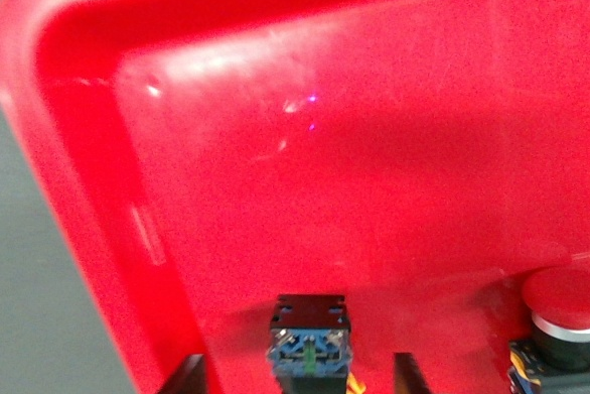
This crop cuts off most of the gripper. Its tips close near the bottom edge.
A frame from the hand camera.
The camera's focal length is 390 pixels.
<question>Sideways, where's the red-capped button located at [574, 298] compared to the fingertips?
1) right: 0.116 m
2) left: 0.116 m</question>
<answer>1)</answer>
